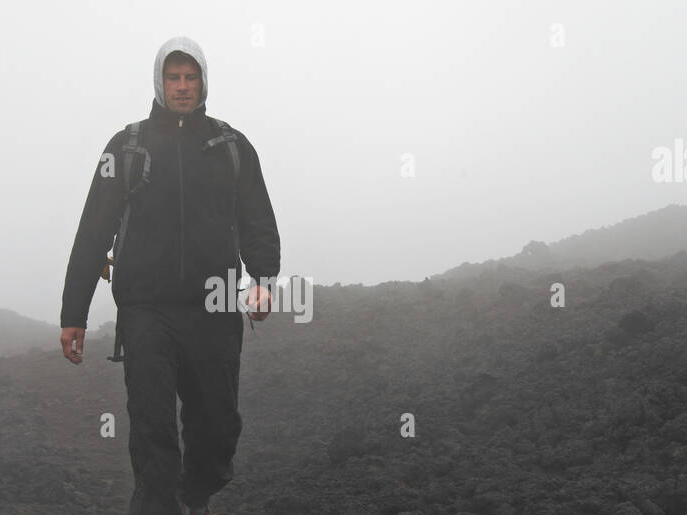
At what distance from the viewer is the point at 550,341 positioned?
7.91 m

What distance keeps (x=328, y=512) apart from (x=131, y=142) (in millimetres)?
2573

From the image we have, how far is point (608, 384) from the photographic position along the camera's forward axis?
657cm

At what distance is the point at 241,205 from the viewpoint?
5475mm

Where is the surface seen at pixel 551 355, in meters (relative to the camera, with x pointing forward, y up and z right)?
(7.56, -0.77, 1.62)

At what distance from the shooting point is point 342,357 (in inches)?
381

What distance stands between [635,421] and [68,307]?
3472mm

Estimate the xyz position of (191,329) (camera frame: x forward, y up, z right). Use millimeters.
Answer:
(5155, -392, -833)

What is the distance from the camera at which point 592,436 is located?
5.99m

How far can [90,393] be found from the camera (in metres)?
10.2

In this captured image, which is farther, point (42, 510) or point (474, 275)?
point (474, 275)

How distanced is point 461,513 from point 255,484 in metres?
1.94

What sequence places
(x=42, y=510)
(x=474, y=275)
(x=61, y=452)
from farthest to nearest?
(x=474, y=275) → (x=61, y=452) → (x=42, y=510)

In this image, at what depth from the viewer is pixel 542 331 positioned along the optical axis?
331 inches

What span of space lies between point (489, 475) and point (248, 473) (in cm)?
211

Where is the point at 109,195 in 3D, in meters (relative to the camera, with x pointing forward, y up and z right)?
(5.17, 0.34, -1.28)

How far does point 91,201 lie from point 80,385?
19.4 ft

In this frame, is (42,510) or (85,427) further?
(85,427)

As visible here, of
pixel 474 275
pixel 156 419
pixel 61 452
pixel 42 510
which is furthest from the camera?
pixel 474 275

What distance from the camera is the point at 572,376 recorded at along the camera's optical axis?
698 cm

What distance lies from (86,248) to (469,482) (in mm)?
2666

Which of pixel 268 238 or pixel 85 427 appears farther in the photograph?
pixel 85 427

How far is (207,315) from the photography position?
521 centimetres
